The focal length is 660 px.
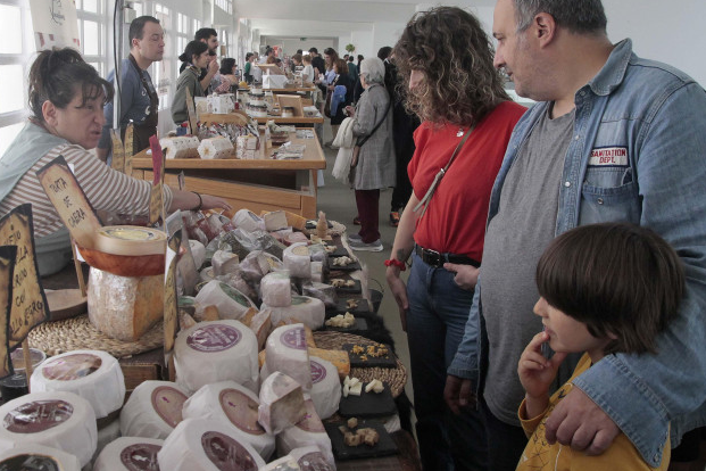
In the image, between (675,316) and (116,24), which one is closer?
(675,316)

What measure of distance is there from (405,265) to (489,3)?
11908mm

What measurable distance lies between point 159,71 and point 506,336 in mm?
9334

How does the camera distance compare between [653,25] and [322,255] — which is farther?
[653,25]

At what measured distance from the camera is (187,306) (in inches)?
55.3

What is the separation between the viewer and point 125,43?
22.2ft

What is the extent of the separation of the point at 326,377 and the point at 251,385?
172 mm

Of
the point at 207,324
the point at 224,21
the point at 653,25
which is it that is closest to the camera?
the point at 207,324

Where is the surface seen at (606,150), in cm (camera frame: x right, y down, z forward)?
(46, -15, 121)

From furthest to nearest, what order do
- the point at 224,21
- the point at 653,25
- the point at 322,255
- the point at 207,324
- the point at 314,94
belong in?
the point at 224,21, the point at 314,94, the point at 653,25, the point at 322,255, the point at 207,324

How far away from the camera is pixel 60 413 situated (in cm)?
92

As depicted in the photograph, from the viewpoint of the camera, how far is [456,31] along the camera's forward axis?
6.12ft

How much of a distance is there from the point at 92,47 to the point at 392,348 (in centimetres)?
587

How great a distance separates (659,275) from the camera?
106 centimetres

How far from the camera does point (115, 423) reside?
3.53 feet

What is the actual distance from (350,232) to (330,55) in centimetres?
837

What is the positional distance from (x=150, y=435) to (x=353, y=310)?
3.00ft

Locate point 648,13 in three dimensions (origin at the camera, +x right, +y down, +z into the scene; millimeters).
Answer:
(3248, -2451, 7426)

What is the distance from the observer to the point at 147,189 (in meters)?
1.92

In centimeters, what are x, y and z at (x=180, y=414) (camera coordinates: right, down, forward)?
(-29, 30, 109)

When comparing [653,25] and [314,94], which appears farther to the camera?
[314,94]

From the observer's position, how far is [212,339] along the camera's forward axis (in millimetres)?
1212

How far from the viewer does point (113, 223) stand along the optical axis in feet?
6.30
